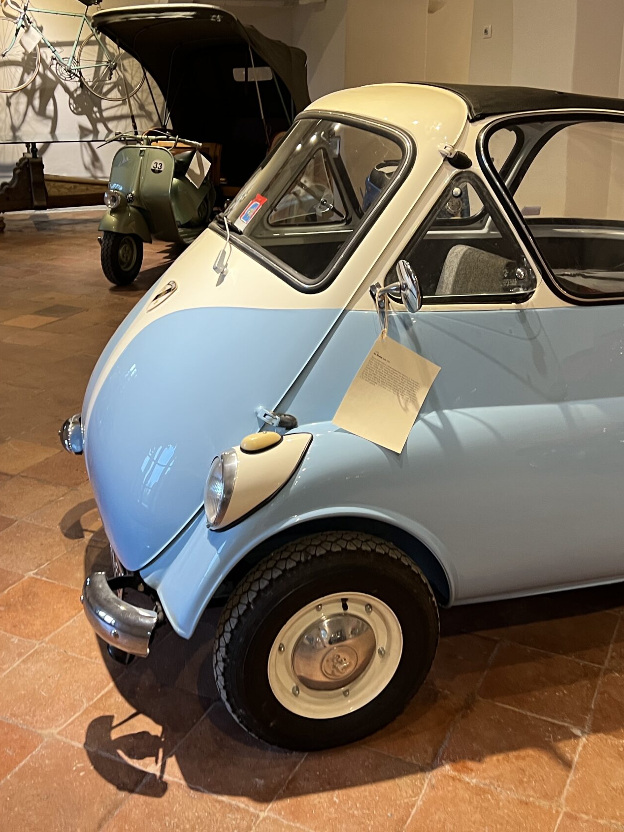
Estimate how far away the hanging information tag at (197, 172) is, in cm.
726.2
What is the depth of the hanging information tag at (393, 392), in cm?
223.0
